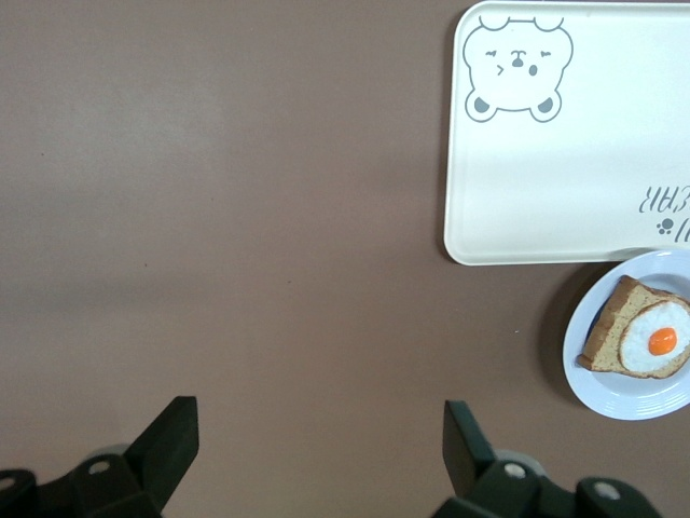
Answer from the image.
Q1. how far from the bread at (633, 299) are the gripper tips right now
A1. approx 0.438 m

